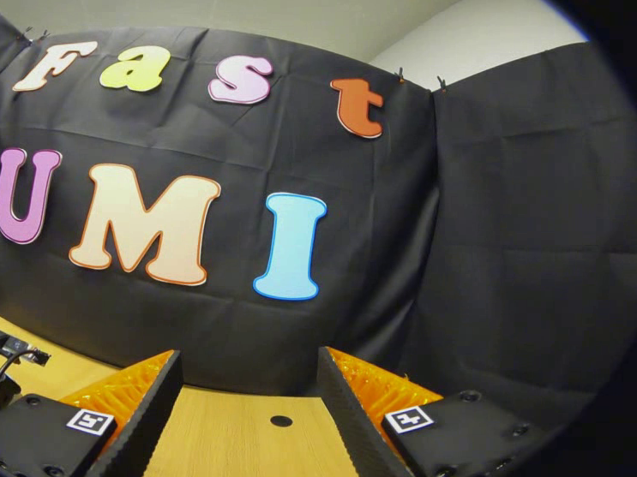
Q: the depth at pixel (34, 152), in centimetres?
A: 41.4
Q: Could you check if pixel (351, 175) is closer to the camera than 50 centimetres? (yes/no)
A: no
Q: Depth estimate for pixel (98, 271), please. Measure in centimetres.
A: 50.0
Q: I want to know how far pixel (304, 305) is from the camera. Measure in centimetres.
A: 69.1
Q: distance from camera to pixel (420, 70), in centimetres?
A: 145.0
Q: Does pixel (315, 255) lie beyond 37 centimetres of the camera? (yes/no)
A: yes
